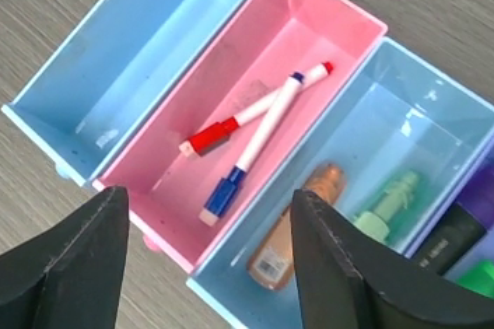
To be level with the light blue bin at pixel (167, 6), the gripper must still advance 23 cm.
Straight-line range from the fingertips to the pink bin at pixel (294, 24): 25 cm.
Aligning the TCP with the light blue bin at pixel (167, 6) requires a shift to the left.
